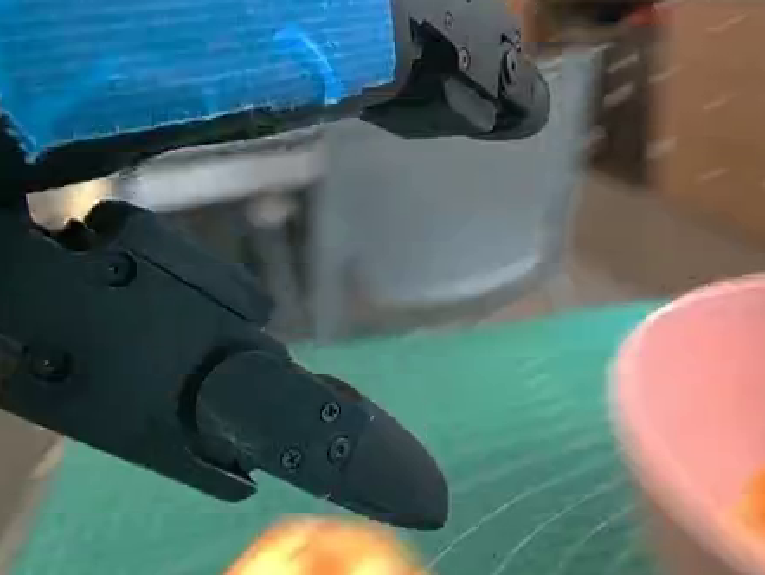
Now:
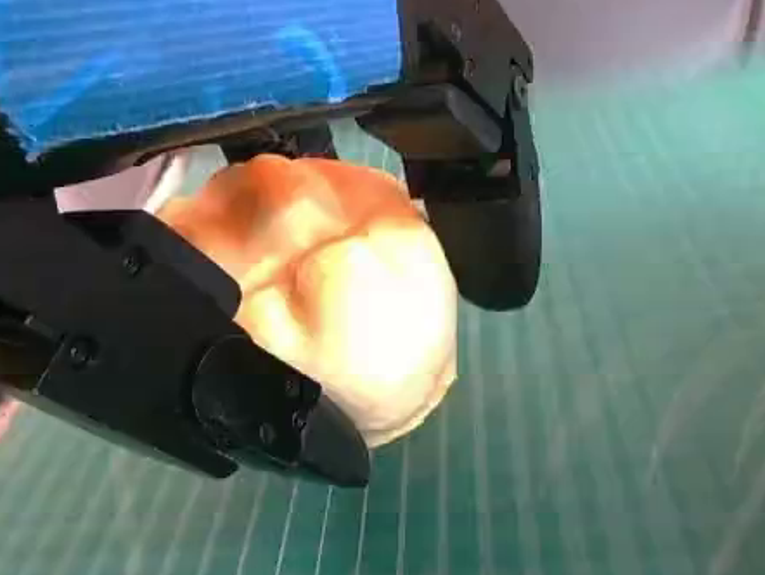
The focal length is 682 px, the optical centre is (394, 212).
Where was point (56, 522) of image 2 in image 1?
out of view
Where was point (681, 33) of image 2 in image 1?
[490, 245]
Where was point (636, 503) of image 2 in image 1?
out of view
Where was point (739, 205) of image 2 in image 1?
[552, 429]
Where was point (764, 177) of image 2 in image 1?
[567, 406]
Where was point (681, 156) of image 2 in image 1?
[509, 386]
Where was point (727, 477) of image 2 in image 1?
out of view
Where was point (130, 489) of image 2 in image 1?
out of view
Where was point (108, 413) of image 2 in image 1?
on the gripper
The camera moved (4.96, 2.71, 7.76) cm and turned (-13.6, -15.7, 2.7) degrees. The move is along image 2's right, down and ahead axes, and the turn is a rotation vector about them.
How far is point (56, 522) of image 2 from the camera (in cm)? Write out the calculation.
In image 1: out of view, so can't triangulate
Depth ≈ 18.5 cm
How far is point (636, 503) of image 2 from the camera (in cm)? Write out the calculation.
In image 1: out of view, so can't triangulate
Depth ≈ 15.5 cm
